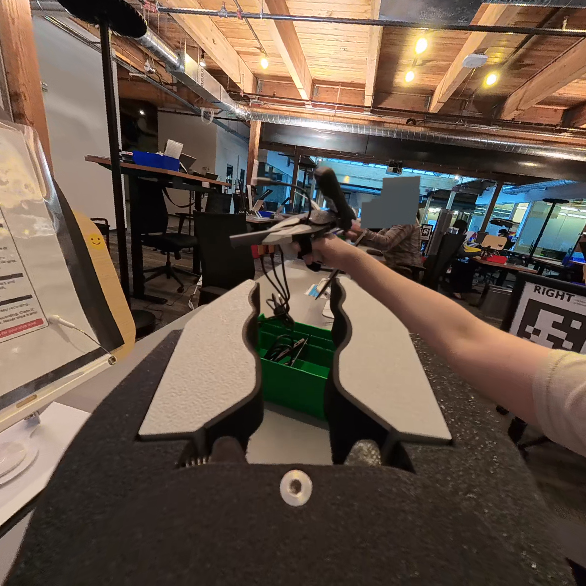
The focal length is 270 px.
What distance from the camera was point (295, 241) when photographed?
0.496m

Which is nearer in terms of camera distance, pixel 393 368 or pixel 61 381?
pixel 393 368

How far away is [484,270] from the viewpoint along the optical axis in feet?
15.700

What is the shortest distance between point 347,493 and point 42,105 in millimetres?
3344

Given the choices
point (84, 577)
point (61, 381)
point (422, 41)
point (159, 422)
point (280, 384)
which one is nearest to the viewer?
point (84, 577)

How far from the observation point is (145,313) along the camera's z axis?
2.211 m

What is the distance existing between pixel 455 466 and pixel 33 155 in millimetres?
499

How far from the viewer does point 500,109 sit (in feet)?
16.258

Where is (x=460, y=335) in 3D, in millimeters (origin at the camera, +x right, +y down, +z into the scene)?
(263, 69, 409)

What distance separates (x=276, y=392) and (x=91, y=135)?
587.9 centimetres

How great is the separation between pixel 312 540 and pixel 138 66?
6.552 m

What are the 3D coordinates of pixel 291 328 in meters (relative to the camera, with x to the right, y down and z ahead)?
(0.001, 0.096, 0.686)

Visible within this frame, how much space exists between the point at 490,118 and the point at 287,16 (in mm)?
4087

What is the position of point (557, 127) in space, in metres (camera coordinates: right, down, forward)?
(4.496, -2.778, 4.509)

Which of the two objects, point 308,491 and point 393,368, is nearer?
point 308,491

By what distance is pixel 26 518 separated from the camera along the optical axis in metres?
0.316

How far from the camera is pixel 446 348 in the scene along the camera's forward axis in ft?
1.356

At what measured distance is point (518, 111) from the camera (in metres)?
4.450

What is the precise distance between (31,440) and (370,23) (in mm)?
3792

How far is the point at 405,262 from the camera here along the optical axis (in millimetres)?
2222

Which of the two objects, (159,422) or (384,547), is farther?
(159,422)

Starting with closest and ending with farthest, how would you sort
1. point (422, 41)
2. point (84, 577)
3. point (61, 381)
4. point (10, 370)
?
point (84, 577) → point (10, 370) → point (61, 381) → point (422, 41)

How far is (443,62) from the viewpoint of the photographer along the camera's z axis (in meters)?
4.192
